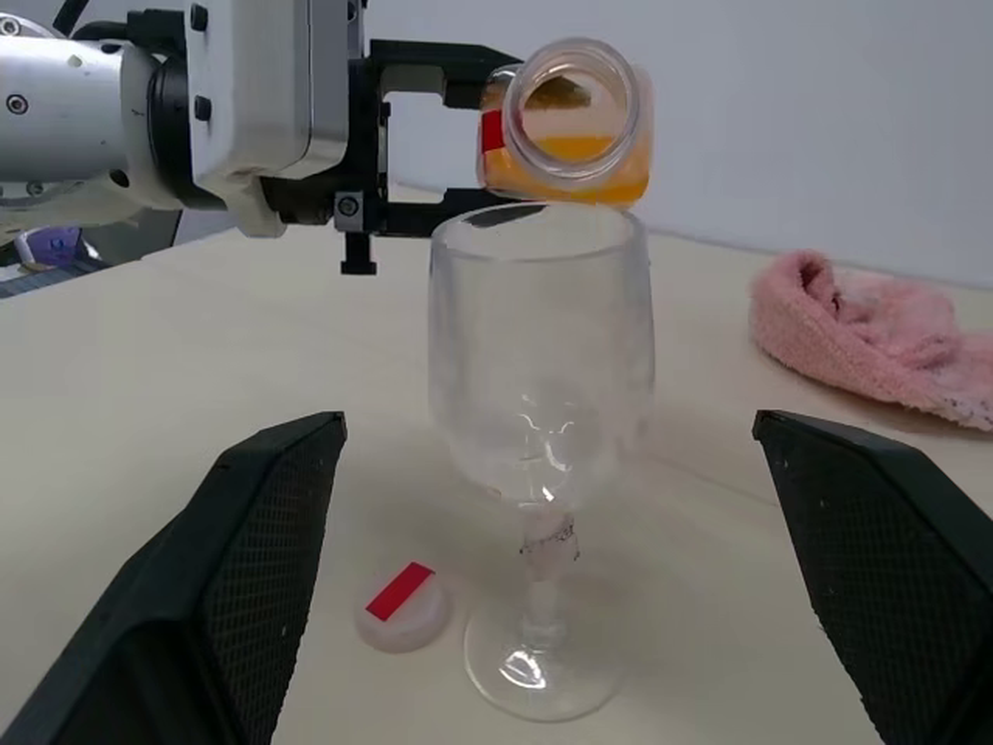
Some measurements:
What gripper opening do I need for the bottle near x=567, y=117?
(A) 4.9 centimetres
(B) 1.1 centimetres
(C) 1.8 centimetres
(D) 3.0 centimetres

(A)

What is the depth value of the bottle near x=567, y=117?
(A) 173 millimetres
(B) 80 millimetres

(A)

